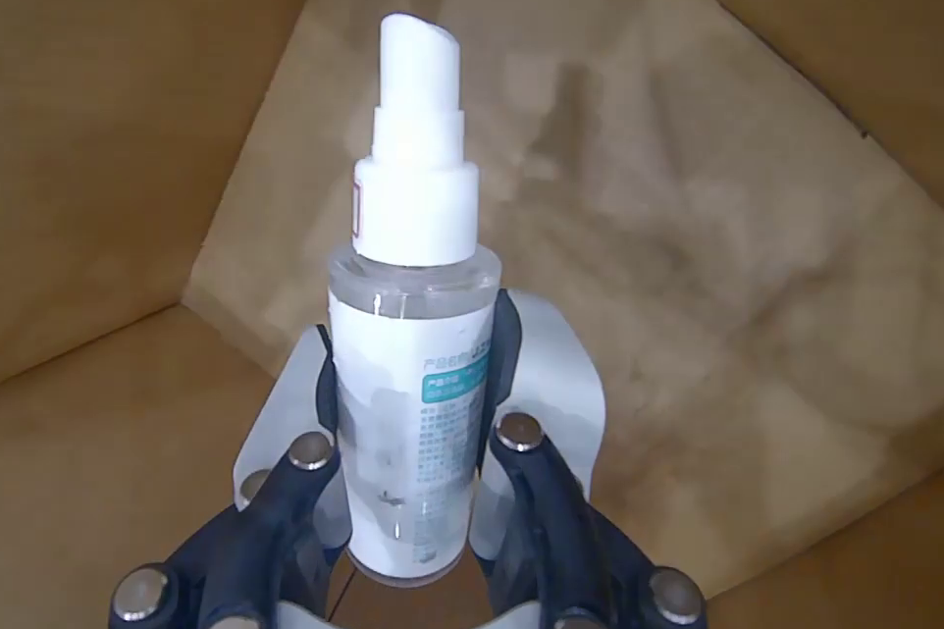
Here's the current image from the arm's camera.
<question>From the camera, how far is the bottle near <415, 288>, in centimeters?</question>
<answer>9.4</answer>
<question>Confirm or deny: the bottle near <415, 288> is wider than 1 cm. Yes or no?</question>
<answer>yes</answer>
